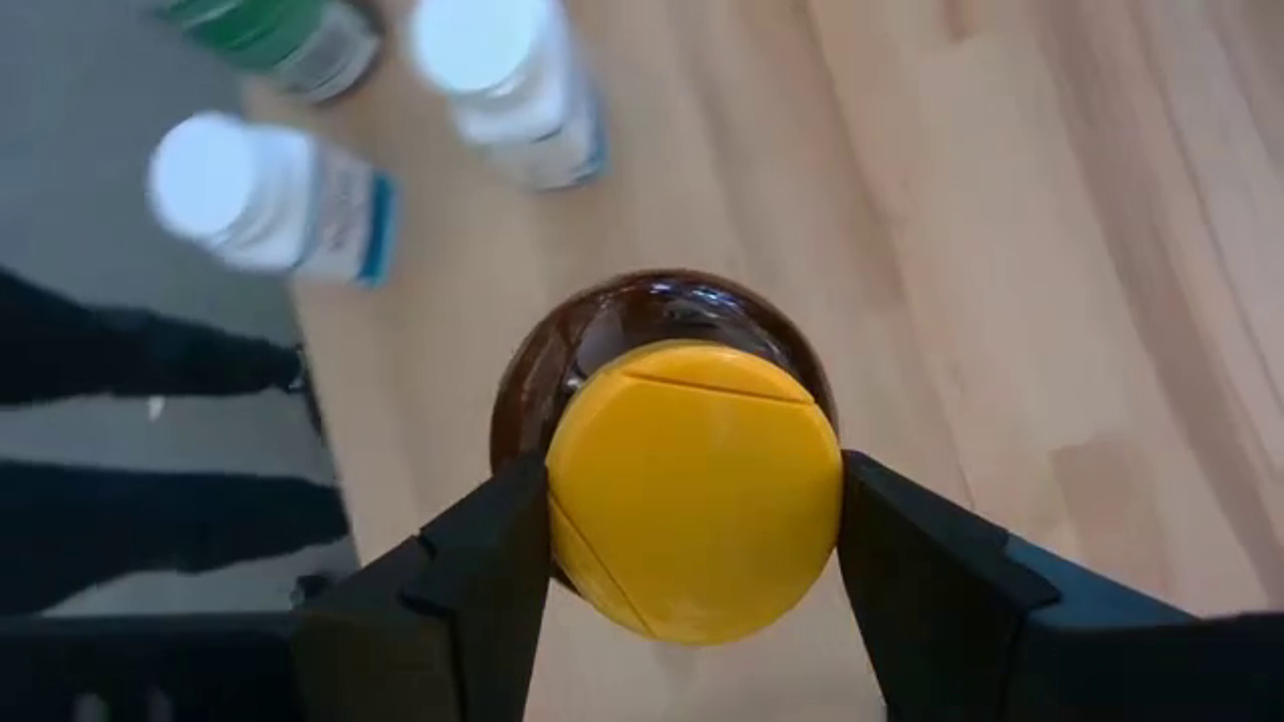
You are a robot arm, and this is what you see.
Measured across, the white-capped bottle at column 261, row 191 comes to 2.0 inches.
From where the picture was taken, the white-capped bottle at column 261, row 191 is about 8.1 inches away.
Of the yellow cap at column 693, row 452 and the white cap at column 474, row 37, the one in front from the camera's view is the yellow cap.
